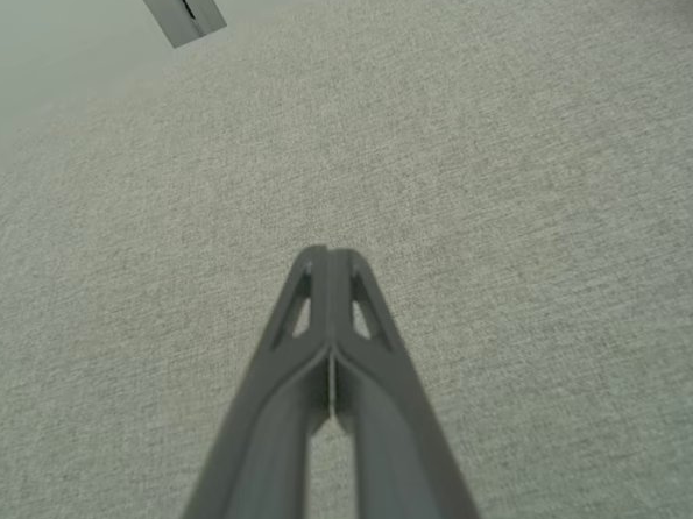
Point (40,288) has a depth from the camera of 25.4cm.
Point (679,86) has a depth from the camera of 20.1cm.
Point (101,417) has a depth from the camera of 19.4cm.
